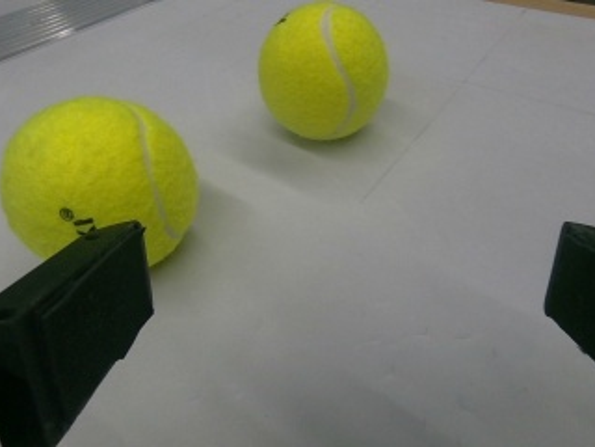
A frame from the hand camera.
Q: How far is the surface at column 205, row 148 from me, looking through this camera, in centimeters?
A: 22.5 cm
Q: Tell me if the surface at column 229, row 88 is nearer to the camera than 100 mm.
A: No
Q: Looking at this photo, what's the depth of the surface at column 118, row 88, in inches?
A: 10.9 in
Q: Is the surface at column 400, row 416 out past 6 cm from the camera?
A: Yes
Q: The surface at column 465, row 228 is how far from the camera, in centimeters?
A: 17.3 cm
